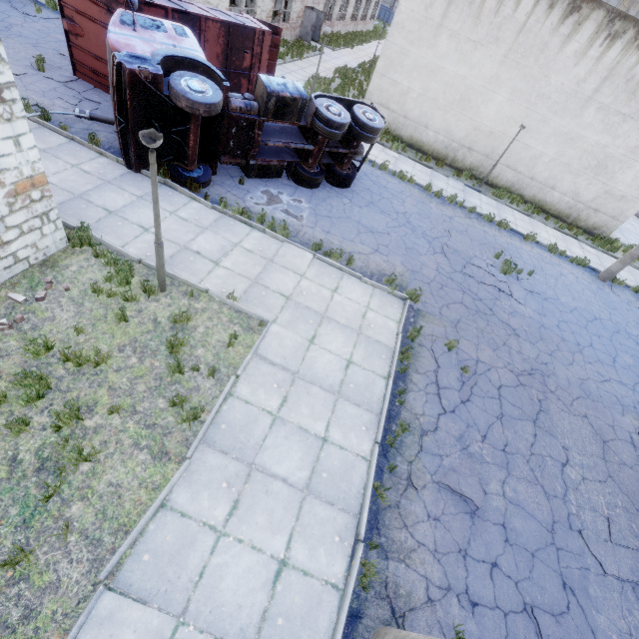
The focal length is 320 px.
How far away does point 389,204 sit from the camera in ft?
44.2

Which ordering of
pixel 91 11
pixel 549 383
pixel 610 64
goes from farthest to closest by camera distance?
pixel 610 64
pixel 91 11
pixel 549 383

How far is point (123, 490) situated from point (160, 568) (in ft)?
3.88

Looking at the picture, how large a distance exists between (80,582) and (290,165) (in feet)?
39.7

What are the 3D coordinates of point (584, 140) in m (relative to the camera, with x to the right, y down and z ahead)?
(13.61, -9.20, 16.41)

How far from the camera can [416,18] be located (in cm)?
1541

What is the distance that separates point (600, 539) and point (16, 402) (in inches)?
431

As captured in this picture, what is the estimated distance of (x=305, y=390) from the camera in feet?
21.8

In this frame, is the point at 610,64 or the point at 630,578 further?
the point at 610,64

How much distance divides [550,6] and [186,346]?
20428 mm

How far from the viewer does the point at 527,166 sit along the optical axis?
1788 cm

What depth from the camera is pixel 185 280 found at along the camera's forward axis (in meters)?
7.34

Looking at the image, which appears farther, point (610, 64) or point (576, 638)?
point (610, 64)

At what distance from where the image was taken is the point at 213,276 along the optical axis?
25.8ft

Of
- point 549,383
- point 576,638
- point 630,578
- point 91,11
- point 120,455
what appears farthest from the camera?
point 91,11

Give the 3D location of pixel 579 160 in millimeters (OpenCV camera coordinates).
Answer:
(13826, -8466, 16984)

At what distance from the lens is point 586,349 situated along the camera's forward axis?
11.0 metres

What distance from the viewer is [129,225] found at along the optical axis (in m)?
8.08

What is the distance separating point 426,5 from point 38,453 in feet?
71.2

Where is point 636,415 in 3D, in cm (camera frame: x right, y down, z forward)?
(946, 288, 954)

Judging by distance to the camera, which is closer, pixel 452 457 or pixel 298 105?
pixel 452 457

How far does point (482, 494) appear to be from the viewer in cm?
618

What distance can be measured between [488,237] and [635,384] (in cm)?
759
